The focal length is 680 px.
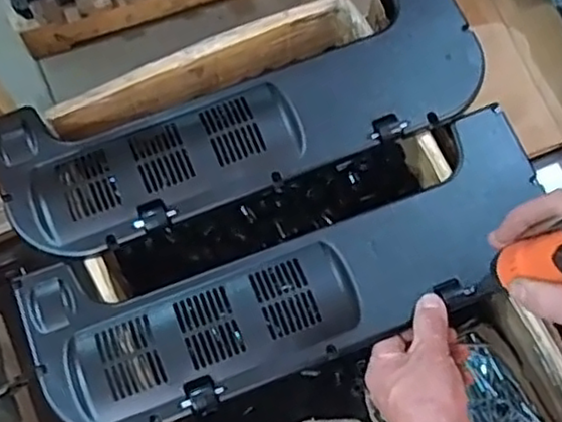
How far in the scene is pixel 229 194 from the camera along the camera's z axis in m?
0.635

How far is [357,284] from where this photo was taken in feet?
1.966

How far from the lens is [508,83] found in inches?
28.54

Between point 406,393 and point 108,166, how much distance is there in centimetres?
33.6

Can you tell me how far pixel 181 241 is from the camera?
753mm

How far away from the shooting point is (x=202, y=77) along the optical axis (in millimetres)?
744

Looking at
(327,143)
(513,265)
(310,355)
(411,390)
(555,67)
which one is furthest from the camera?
(555,67)

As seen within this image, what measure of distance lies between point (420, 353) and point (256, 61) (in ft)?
1.214

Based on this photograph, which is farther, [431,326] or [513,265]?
[431,326]

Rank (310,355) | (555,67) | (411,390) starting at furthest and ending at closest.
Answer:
(555,67)
(310,355)
(411,390)

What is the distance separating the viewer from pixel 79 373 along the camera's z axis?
577 millimetres

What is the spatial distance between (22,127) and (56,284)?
160 millimetres

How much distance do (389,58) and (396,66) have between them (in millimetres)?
13

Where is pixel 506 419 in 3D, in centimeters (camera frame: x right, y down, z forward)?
(23.0, 21.3, 67.7)

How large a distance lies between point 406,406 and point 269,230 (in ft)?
0.959

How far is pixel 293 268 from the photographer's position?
60.2cm

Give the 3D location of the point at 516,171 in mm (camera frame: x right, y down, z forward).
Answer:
(220, -37, 634)

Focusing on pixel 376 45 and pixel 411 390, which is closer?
pixel 411 390

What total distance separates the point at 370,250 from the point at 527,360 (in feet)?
0.639

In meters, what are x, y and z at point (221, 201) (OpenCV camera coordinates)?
(-0.055, -0.008, 0.634)

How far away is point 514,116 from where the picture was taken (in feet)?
2.351

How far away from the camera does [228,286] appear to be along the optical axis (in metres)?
0.593

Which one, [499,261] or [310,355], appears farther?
[310,355]
